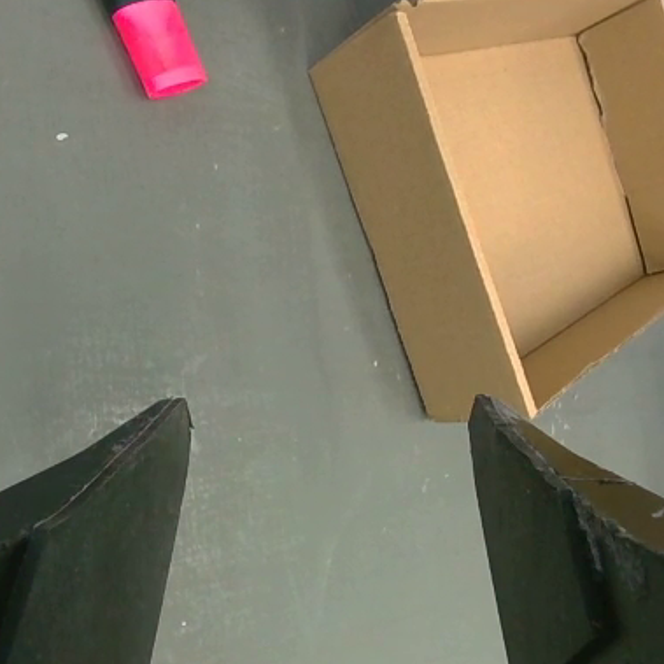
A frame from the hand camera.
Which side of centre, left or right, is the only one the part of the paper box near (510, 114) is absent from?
left
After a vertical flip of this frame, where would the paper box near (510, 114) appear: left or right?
right
